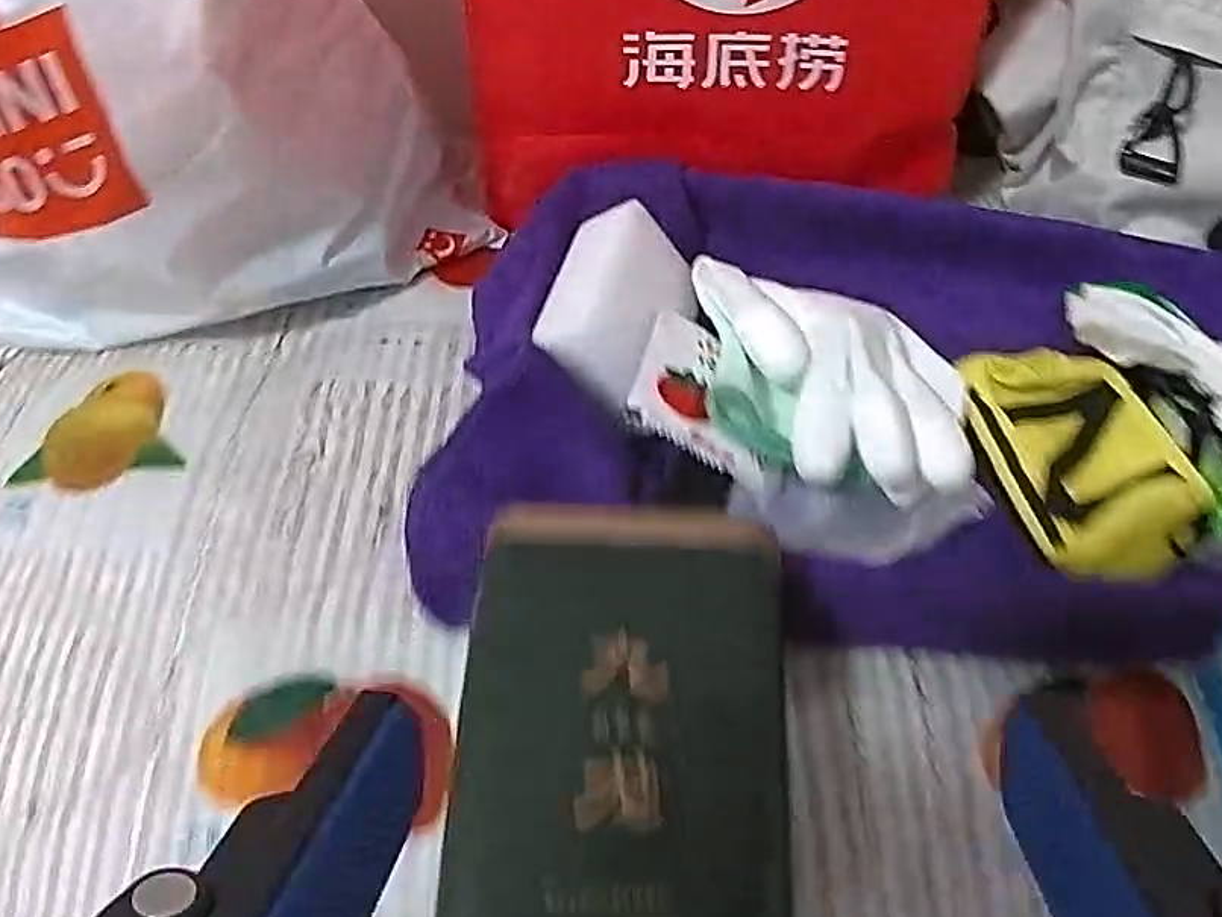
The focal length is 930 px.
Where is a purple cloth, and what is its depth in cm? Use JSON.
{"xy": [880, 576], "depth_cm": 27.4}
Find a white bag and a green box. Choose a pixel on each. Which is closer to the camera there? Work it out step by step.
White bag: pixel (120, 14), depth ~ 23.1 cm
Green box: pixel (613, 757), depth ~ 20.3 cm
Depths: 20.3 < 23.1
Closer to the camera: green box
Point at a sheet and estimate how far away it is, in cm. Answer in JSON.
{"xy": [120, 622], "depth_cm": 27.6}
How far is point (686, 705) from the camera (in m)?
0.213
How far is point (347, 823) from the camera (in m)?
0.089
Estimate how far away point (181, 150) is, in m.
0.278
